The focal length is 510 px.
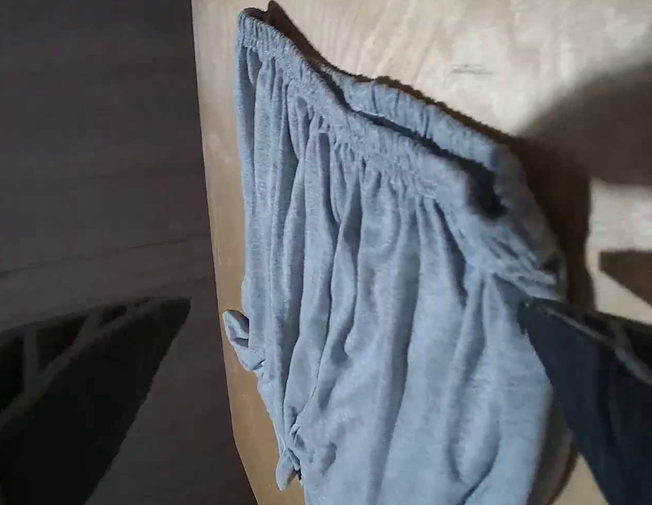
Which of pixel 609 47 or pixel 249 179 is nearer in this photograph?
pixel 609 47

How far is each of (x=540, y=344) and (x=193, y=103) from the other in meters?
1.152

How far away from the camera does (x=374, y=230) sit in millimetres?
220

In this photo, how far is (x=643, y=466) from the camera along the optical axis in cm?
6.8

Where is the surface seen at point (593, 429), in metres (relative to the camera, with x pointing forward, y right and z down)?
(0.082, 0.044, 0.030)

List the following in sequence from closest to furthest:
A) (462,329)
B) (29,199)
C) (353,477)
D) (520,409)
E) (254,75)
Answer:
(520,409) → (462,329) → (254,75) → (353,477) → (29,199)

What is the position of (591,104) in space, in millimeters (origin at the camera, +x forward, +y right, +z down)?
(116, 66, -35)

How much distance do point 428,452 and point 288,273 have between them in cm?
15.7

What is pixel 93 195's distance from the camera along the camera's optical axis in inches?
46.20

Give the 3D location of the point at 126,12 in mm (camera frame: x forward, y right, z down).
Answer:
(952, -414, -477)

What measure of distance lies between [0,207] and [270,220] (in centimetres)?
101.6

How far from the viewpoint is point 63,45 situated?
37.16 inches

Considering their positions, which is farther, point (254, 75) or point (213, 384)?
point (213, 384)

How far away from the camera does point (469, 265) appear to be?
0.557 ft

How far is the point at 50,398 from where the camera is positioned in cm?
7.2

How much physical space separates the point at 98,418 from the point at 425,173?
0.124 metres

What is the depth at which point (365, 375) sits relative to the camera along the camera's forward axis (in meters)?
0.275

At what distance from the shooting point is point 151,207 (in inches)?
49.37

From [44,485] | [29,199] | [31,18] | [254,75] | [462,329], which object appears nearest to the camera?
[44,485]

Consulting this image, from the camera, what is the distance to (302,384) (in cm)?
38.9

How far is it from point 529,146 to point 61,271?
1334mm

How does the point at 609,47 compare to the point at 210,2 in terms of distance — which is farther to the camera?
the point at 210,2

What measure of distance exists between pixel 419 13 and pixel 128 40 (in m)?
0.997
